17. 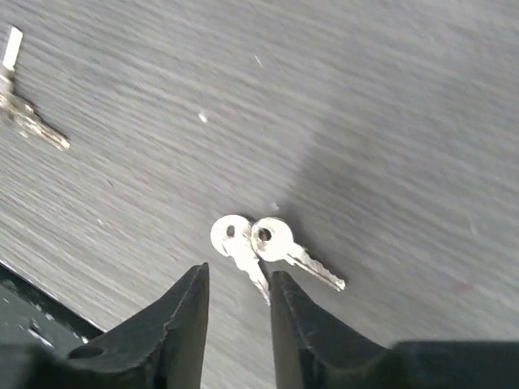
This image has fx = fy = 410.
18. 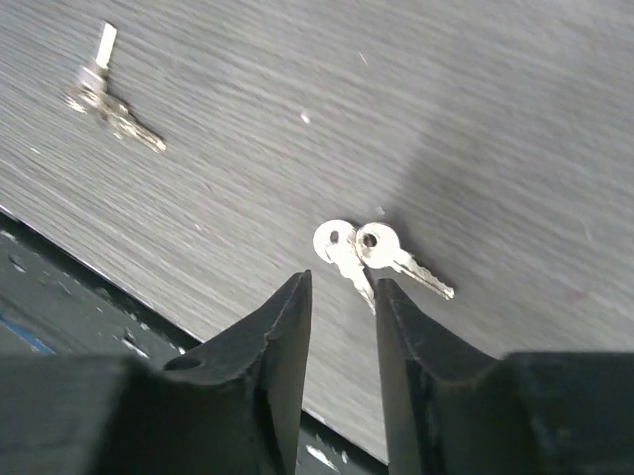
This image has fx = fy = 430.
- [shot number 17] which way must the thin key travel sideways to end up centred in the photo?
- right
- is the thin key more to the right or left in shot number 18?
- left
